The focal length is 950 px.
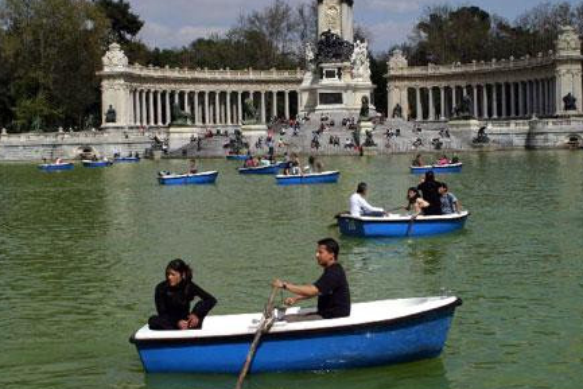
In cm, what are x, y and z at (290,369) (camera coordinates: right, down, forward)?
(-1, 211, 1148)

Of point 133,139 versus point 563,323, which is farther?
point 133,139

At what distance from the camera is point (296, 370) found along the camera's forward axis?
11529 mm

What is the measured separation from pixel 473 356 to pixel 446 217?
10499 mm

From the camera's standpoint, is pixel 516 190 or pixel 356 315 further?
pixel 516 190

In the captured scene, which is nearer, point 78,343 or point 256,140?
point 78,343

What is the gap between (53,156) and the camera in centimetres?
7951

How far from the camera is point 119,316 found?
1528cm

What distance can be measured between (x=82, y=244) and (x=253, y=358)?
528 inches

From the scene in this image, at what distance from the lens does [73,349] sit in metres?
13.3

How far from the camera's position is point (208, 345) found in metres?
11.3

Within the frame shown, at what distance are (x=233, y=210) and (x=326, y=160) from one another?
30642mm

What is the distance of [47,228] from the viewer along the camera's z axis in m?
27.5

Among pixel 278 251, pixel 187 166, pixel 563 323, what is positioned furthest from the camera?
pixel 187 166

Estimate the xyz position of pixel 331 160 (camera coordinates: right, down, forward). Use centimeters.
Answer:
(262, -218, 6129)

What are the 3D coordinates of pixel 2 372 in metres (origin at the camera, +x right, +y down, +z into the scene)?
(-3.72, 2.29, 12.42)

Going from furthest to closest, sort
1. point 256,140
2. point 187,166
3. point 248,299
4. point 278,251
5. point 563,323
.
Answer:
point 256,140 > point 187,166 > point 278,251 > point 248,299 > point 563,323

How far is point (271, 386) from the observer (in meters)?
11.2

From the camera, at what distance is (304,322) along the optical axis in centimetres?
1140

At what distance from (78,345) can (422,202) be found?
35.9 ft

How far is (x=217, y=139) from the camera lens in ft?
252

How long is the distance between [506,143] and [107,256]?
56.0 metres

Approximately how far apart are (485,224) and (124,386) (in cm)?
1538
